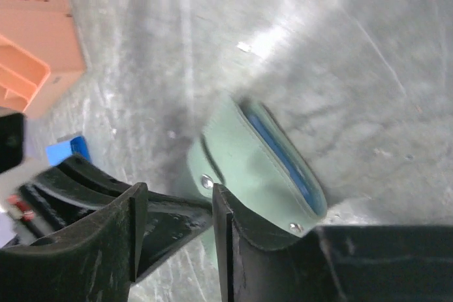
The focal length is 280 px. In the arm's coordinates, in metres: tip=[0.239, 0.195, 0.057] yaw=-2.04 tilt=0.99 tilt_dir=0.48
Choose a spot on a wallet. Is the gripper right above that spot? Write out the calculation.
Wallet: at (243, 157)
Where the gripper would land: (246, 166)
Error right in the image: about -0.002 m
Error up in the image: about 0.006 m
Image right, in the arm's axes = (cos(yaw), sin(yaw)) = (cos(-2.04), sin(-2.04)) = (-0.452, -0.892)
Image up, in the arm's axes = (-sin(yaw), cos(yaw)) = (0.892, -0.452)
Move = error right * image right + error up * image up = -0.002 * (-0.452, -0.892) + 0.006 * (0.892, -0.452) = (0.006, -0.001) m
Goal = tip + move = (0.239, 0.195) + (0.006, -0.001) = (0.245, 0.194) m
Length of the move = sqrt(0.006^2 + (-0.001)^2) = 0.006 m
Lined up (within 0.02 m)? 0.006 < 0.02, so yes
